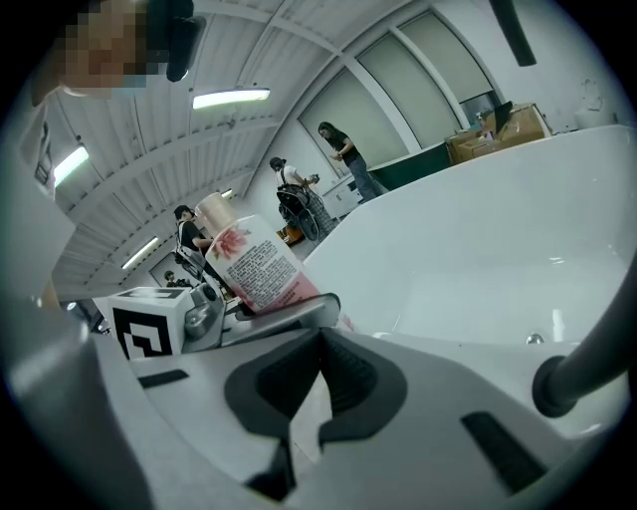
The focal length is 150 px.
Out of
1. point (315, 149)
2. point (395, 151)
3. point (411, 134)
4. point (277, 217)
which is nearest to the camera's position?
point (411, 134)

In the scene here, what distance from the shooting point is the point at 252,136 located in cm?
292.1

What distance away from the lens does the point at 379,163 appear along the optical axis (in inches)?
104.17

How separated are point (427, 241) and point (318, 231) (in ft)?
5.597

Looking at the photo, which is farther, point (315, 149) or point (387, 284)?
point (315, 149)

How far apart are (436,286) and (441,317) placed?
16.6cm

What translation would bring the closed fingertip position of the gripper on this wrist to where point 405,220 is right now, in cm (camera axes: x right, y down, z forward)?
(41.4, -21.7, 55.0)

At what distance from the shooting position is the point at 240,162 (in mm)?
3638

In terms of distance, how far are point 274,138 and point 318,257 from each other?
14.449 feet

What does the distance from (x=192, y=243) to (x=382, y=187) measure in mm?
3291

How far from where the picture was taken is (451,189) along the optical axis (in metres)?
0.451

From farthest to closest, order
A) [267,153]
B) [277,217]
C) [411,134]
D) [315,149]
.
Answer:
[277,217] → [267,153] → [315,149] → [411,134]

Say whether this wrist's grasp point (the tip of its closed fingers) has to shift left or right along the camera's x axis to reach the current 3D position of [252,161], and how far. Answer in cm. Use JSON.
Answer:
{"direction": "left", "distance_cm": 214.5}

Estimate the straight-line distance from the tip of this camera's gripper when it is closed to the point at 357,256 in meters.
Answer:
0.596

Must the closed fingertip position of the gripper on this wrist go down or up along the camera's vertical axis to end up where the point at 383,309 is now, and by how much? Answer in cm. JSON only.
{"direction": "down", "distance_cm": 18.9}

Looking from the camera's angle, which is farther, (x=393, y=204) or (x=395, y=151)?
(x=395, y=151)

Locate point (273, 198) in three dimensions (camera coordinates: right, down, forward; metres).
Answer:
(-1.647, -1.939, 4.879)

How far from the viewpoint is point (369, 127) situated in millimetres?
2290

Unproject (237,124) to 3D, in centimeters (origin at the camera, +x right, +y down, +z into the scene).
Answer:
(-162.1, -254.2, 213.8)

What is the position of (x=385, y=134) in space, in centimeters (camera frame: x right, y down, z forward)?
(120.2, -222.6, 222.4)

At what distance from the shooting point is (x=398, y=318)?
58.0 cm

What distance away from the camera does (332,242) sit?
25.71 inches

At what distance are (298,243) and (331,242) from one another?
3.870 m

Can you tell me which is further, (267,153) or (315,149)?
(267,153)

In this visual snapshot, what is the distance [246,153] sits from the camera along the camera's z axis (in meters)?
3.437

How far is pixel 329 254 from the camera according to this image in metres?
0.622

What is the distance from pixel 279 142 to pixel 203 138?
215.4cm
